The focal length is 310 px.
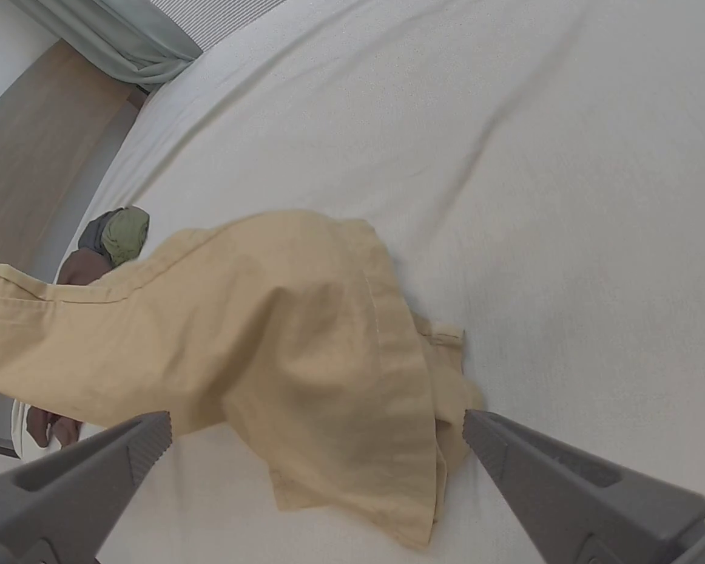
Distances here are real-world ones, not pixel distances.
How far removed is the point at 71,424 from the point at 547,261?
0.617 m

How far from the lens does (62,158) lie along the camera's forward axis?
0.748 meters

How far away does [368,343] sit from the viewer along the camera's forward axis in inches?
5.69

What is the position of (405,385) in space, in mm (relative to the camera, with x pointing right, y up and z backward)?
(24, -47, -140)

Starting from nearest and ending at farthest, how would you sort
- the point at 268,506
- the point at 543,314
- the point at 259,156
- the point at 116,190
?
the point at 543,314
the point at 268,506
the point at 259,156
the point at 116,190

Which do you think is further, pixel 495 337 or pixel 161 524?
pixel 161 524

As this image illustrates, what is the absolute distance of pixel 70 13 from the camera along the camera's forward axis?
23.90 inches

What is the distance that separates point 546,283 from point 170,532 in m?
0.382

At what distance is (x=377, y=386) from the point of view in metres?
0.140

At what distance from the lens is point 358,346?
144mm

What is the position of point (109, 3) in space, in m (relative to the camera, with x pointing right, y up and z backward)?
(-0.836, 0.977, -0.650)

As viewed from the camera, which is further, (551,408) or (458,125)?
(458,125)

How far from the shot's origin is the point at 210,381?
154 millimetres

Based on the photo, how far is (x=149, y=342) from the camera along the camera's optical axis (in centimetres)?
15.7

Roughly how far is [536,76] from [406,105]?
134mm

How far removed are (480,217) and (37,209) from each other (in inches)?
46.34

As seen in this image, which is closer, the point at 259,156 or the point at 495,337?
the point at 495,337

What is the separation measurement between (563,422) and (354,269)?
0.477 feet

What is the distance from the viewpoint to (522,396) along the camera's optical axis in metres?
0.169

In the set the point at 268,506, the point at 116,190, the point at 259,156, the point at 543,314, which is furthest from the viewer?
the point at 116,190

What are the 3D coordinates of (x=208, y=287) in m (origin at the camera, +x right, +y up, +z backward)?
(-0.078, -0.004, -0.160)

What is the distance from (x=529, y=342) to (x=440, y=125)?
0.205 metres

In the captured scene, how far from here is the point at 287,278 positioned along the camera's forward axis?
147 mm
